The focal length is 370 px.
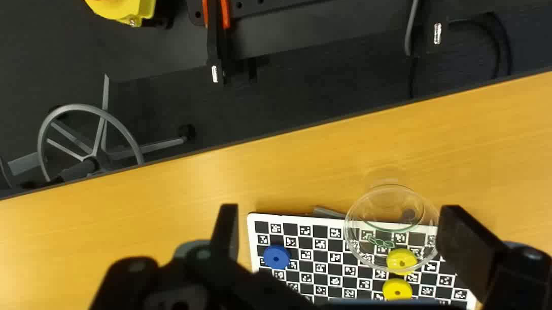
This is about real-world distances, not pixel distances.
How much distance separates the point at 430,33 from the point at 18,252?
764mm

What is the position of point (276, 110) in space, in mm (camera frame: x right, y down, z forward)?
(1, -194, 1616)

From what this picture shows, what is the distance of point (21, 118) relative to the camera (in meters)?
1.94

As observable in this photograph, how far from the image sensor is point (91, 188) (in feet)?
1.92

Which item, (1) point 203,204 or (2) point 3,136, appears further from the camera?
(2) point 3,136

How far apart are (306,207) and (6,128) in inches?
82.95

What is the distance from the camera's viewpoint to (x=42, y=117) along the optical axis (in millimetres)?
1906

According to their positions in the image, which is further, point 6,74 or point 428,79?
point 6,74

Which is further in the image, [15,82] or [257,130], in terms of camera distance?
[15,82]

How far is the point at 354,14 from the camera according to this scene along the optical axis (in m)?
0.42

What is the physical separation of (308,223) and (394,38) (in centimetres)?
115.0

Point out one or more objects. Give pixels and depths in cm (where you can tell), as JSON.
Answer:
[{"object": "clear cup", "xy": [384, 225]}, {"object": "checkered board", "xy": [321, 265], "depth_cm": 51.1}, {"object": "round blue block", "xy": [276, 258], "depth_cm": 51.7}]

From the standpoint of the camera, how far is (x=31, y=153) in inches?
78.28

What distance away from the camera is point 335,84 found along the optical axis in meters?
1.52

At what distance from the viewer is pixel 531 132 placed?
0.41 meters

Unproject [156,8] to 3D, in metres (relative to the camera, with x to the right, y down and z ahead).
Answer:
(-0.140, -0.171, 0.437)

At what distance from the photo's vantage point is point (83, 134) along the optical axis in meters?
1.82

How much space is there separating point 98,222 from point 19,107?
170.9 centimetres
